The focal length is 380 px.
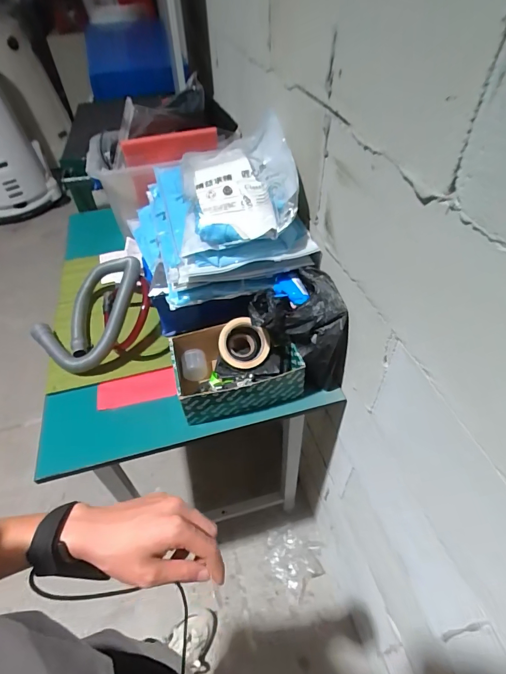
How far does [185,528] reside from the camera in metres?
0.354

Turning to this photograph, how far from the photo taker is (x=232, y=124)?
116.7 centimetres

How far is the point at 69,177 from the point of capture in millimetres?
1494

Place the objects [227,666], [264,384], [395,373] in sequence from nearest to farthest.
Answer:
[395,373] < [264,384] < [227,666]

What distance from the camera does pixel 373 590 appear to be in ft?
3.786

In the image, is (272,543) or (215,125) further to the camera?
(272,543)

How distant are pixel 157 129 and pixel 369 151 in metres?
0.916

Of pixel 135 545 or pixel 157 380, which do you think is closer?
pixel 135 545

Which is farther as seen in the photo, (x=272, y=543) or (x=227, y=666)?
(x=272, y=543)

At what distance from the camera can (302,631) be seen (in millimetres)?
1118

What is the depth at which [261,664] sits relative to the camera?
1.078 metres

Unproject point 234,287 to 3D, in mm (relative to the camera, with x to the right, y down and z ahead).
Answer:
(-38, -101, 781)

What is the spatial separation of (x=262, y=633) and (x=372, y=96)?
138.6 cm

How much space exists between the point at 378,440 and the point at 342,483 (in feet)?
0.932

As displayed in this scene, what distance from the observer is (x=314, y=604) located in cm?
117.0

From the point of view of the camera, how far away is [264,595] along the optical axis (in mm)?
1184

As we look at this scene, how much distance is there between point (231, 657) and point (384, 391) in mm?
985

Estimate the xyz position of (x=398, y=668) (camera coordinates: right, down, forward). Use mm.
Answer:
(333, 757, 872)

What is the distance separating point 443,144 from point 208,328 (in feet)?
1.763

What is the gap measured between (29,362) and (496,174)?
2.095 m

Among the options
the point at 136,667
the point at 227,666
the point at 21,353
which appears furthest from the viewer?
the point at 21,353

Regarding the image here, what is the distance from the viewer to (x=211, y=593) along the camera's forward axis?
1208 millimetres

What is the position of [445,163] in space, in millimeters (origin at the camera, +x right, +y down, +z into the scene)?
(200, -181, 395)
